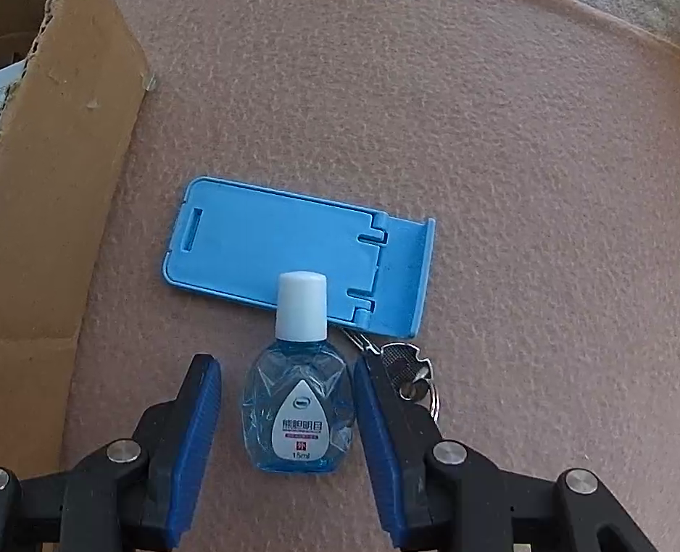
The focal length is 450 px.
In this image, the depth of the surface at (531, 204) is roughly 14.3 centimeters.
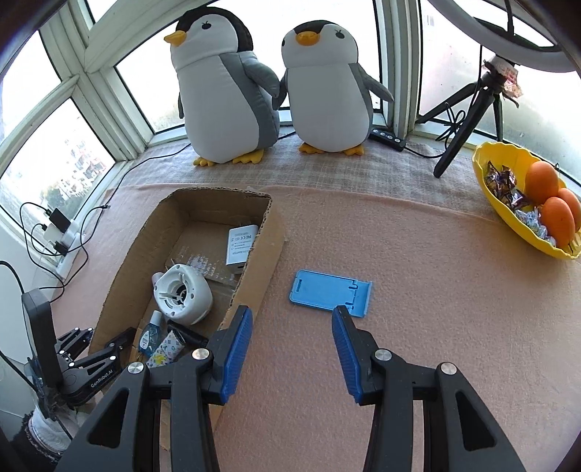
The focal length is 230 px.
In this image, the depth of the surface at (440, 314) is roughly 17.7 centimeters.
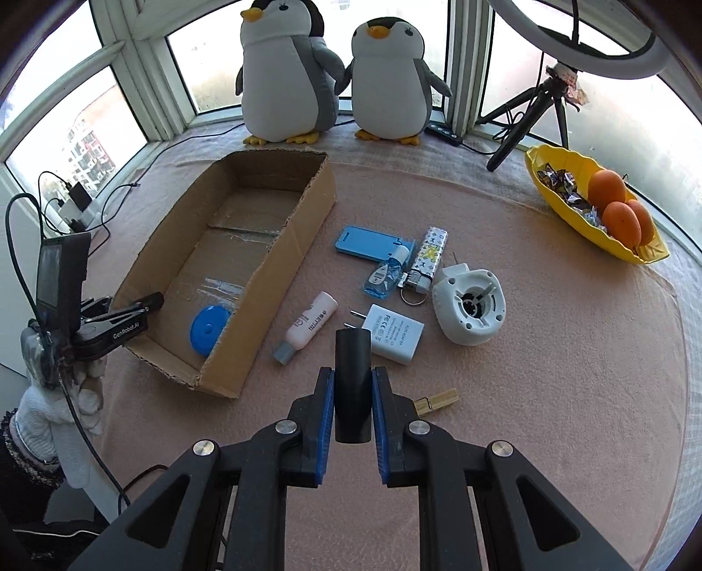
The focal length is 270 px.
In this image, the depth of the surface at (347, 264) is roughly 27.0 centimeters.
